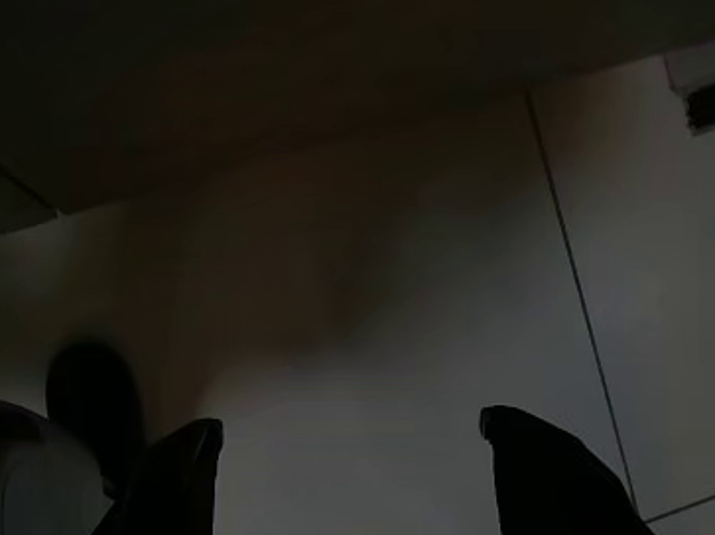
How far does the camera sit from point (259, 419)? -> Around 595 millimetres.
How far is point (207, 498) from where the picture was taken? -> Around 91 millimetres.
Find the depth of point (694, 113). -> Around 704 millimetres.
What's the depth to point (444, 309)? -> Around 634 millimetres.
How much is the distance from point (207, 498) to point (694, 113)? -> Around 699 millimetres.
